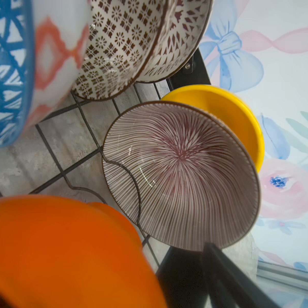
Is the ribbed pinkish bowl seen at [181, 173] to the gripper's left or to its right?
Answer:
right
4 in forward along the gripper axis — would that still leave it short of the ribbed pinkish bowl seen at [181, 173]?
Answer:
nope
